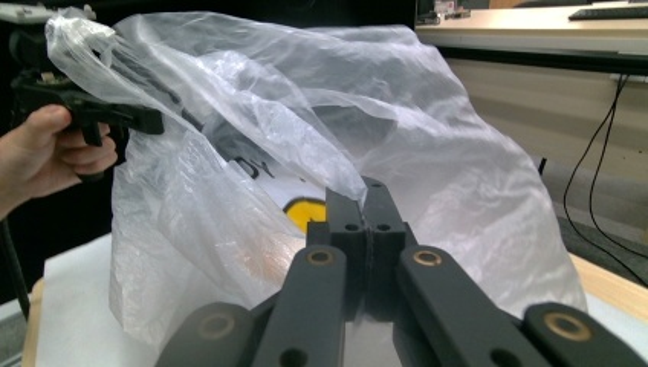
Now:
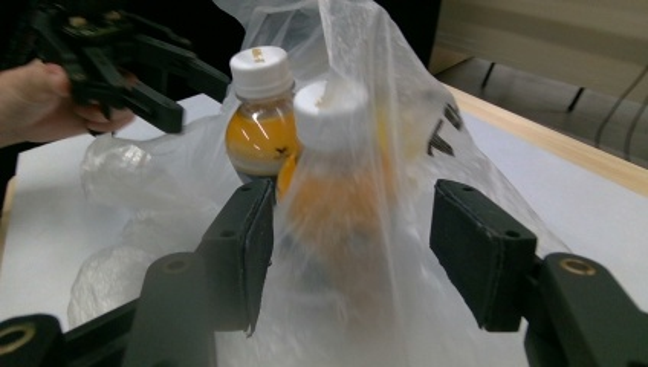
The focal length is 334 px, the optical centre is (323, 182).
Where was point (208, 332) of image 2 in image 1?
on the gripper
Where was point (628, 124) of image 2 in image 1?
[589, 188]
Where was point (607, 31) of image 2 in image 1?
[553, 111]
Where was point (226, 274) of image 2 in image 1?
on the gripper
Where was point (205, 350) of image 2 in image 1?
on the gripper
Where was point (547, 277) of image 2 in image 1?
on the gripper
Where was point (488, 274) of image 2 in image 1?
on the gripper
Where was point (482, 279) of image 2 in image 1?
on the gripper
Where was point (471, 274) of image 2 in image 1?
on the gripper
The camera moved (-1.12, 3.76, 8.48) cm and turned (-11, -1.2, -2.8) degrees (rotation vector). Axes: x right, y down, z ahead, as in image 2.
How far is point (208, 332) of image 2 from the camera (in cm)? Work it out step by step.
In image 1: it moves with the camera, so can't triangulate
Estimated depth ~ 5.1 cm
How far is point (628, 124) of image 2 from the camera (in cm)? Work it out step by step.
In image 1: (589, 188)
Lens distortion: small
Without the rotation = (589, 188) rotated by (11, 1.2, 2.8) degrees = (605, 137)
Disparity in x = 605 - 628 = -23 px
Pixels from centre = 605 - 323 = 282 px
Depth = (focal length * move right - pixels from centre * move ahead) / disparity = (334 * (-1.12) - 282 * 8.48) / (-23) = (-374.08 - 2391.36) / (-23) = -2765.44 / (-23) = 120.2 cm
